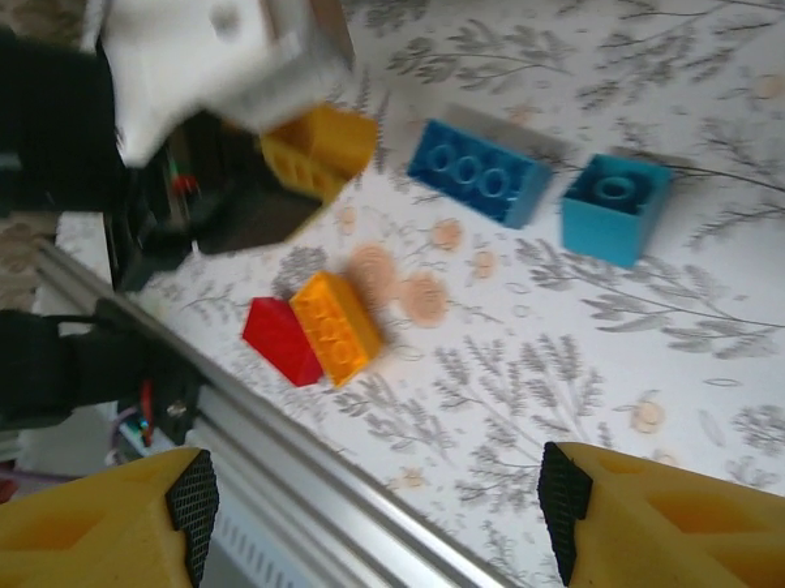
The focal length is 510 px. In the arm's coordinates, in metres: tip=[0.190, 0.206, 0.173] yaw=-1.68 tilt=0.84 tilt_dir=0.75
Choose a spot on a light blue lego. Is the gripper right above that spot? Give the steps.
Light blue lego: pixel (616, 202)
Going straight down, the gripper lands at: (617, 373)
Error right in the image ≈ 0.009 m
Error up in the image ≈ 0.069 m
Image right, in the arm's axes = (cos(yaw), sin(yaw)) = (cos(-1.68), sin(-1.68)) = (-0.109, -0.994)
Image up, in the arm's axes = (-sin(yaw), cos(yaw)) = (0.994, -0.109)
Move = error right × image right + error up × image up = 0.009 × (-0.109, -0.994) + 0.069 × (0.994, -0.109) = (0.068, -0.016) m
Target = tip + move = (0.190, 0.206) + (0.068, -0.016) = (0.258, 0.190) m
Distance to move = √(0.068² + (-0.016)²) = 0.070 m
Lined up (within 0.02 m)? 0.070 ≥ 0.02, so no
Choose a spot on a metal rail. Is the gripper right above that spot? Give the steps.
Metal rail: pixel (343, 472)
Going straight down, the gripper lands at: (617, 373)
Error right in the image ≈ -0.164 m
Error up in the image ≈ -0.072 m
Image right, in the arm's axes = (cos(yaw), sin(yaw)) = (cos(-1.68), sin(-1.68)) = (-0.109, -0.994)
Image up, in the arm's axes = (-sin(yaw), cos(yaw)) = (0.994, -0.109)
Move = error right × image right + error up × image up = -0.164 × (-0.109, -0.994) + (-0.072) × (0.994, -0.109) = (-0.054, 0.171) m
Target = tip + move = (0.190, 0.206) + (-0.054, 0.171) = (0.136, 0.377) m
Distance to move = √((-0.054)² + 0.171²) = 0.179 m
Lined up (within 0.02 m)? 0.179 ≥ 0.02, so no
